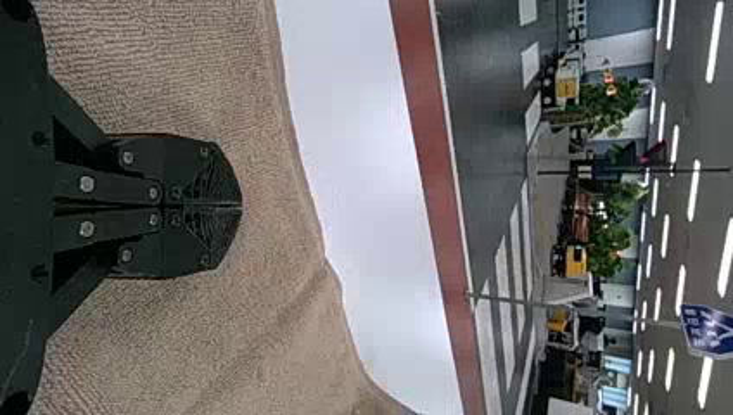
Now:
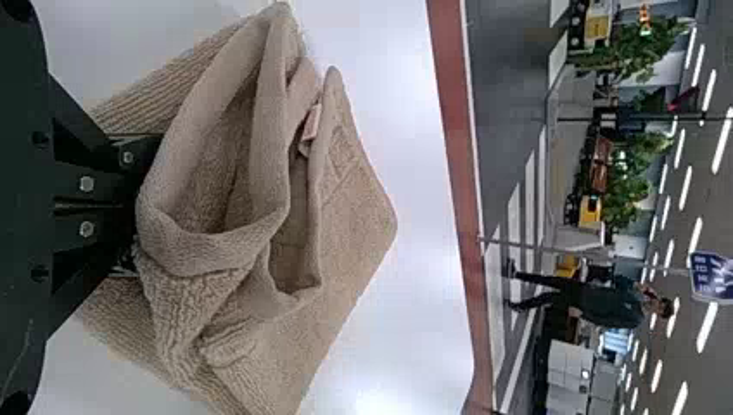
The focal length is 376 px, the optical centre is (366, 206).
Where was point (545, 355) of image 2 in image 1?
[544, 413]
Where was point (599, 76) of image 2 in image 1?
[572, 131]
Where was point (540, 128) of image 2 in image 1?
[521, 182]
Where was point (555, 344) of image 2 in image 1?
[553, 403]
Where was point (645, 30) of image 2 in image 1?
[610, 90]
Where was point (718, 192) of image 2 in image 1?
[696, 239]
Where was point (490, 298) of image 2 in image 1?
[482, 358]
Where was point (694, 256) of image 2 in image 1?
[683, 308]
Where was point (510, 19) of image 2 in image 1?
[487, 82]
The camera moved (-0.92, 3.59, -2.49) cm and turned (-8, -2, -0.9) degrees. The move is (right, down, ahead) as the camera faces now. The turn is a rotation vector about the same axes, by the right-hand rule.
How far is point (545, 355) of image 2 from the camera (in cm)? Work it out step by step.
In image 1: (544, 413)
Lens distortion: small
With the camera's turn undone = (544, 413) rotated by (8, 2, 0.9) degrees = (546, 354)
Shift in x = 546 - 545 = 1 px, too small to triangulate
Depth ~ 788.3 cm
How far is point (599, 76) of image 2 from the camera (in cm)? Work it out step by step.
In image 1: (572, 131)
Lens distortion: small
With the camera's turn undone = (572, 131) rotated by (8, 2, 0.9) degrees = (600, 76)
Shift in x = 600 - 599 = 1 px, too small to triangulate
Depth ~ 801.4 cm
